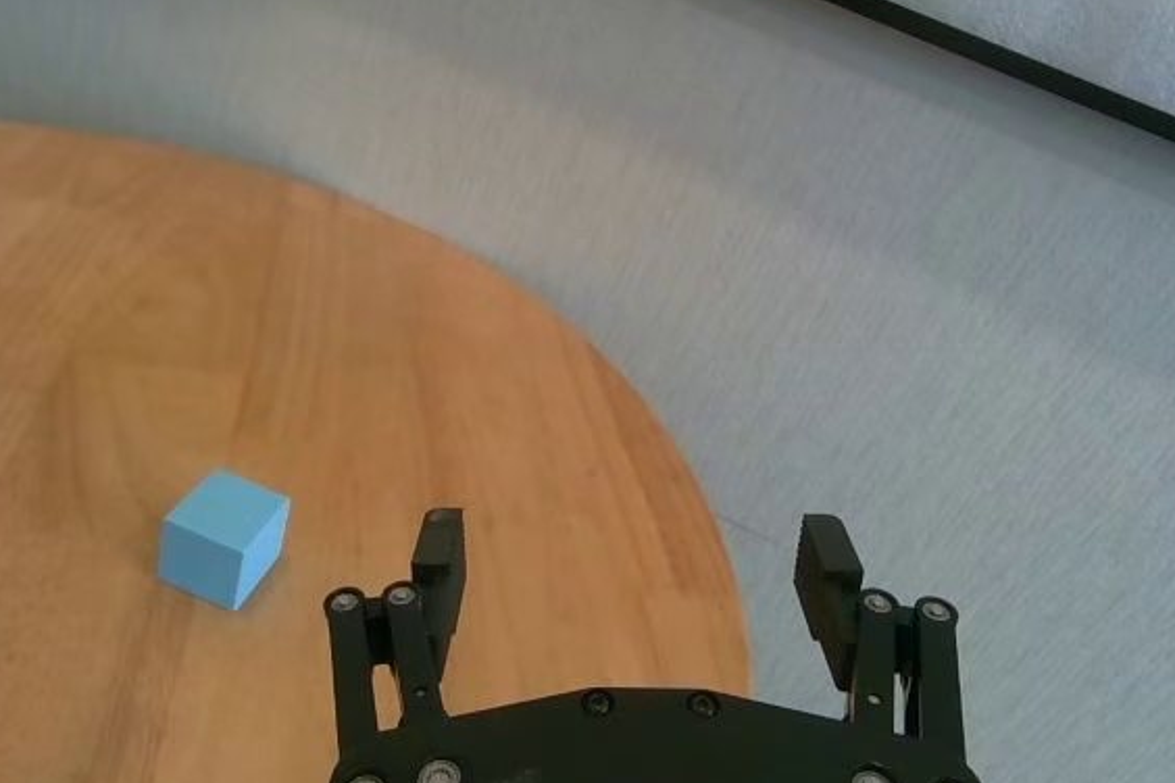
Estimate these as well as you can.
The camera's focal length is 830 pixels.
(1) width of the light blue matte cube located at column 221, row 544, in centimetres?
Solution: 4.1
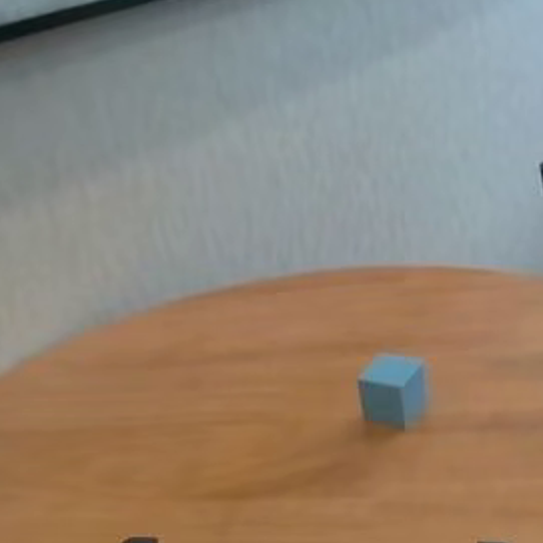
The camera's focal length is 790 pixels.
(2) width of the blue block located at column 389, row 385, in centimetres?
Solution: 4.0
